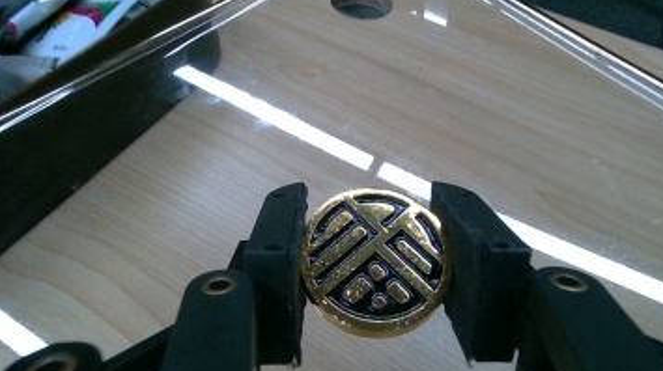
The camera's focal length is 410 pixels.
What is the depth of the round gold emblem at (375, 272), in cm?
8.8
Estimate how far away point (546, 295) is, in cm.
6.4
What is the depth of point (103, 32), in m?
0.206
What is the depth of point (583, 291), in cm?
6.5
